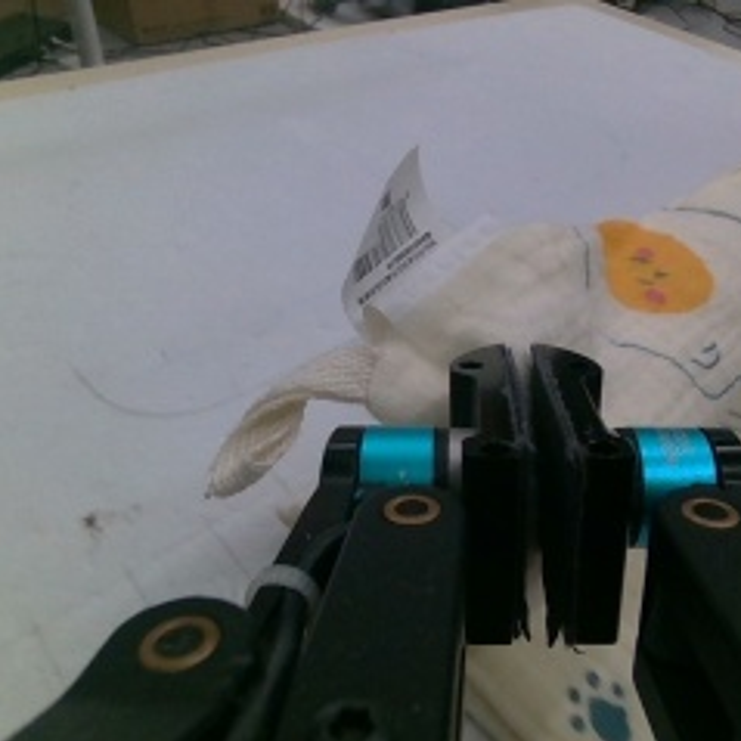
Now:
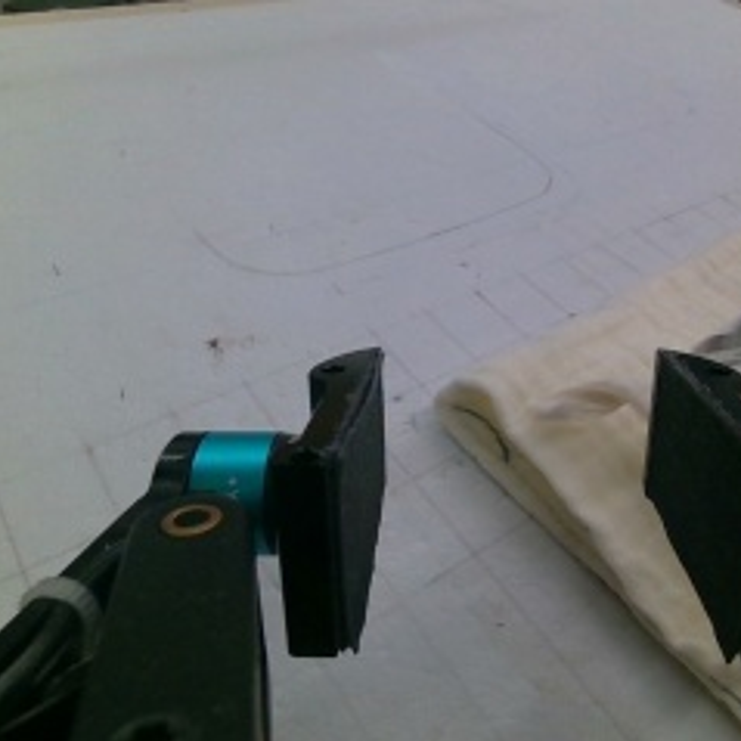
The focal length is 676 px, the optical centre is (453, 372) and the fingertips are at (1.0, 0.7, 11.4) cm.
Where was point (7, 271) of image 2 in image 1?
out of view
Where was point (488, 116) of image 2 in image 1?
[408, 186]
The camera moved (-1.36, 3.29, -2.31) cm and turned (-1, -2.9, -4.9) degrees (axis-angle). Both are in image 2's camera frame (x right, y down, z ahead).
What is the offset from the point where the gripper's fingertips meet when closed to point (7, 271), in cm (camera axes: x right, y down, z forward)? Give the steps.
Match in image 1: out of view, so can't triangulate
Depth by eye ≈ 19.4 cm
Right of the camera = (x − centre x) × depth ÷ focal length = (7 − 453) × 19.4 ÷ 676 = -12.8 cm
Down from the camera = (y − centre y) × depth ÷ focal length = (271 − 372) × 19.4 ÷ 676 = -2.9 cm
Offset = (right, down, depth) − fingertips = (-12.8, -2.9, 19.4) − (1.0, 0.7, 11.4) = (-13.8, -3.6, 8.0) cm
Would the fingertips close on that exact spot? no
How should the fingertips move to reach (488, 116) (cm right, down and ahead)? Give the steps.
Match in image 1: (408, 186)
Lens distortion: small
Without the rotation = (408, 186) rotated by (1, 2.9, 4.9) degrees = (459, 172)
Shift in y = 172 − 116 = 56 px
Pixels from centre = 172 − 372 = -200 px
Depth = (focal length × move down − pixels from centre × move ahead) ÷ shift = (676 × 3.29 − (-200) × (-2.31)) ÷ 56 = (2224.04 − 462) ÷ 56 = 1762.04 ÷ 56 = 31.5 cm
Right of the camera = (x − centre x) × depth ÷ focal length = (488 − 453) × 31.5 ÷ 676 = 1.6 cm
Down from the camera = (y − centre y) × depth ÷ focal length = (116 − 372) × 31.5 ÷ 676 = -11.9 cm
Offset = (right, down, depth) − fingertips = (1.6, -11.9, 31.5) − (1.0, 0.7, 11.4) = (0.6, -12.6, 20.1) cm
Would the fingertips close on that exact spot? no
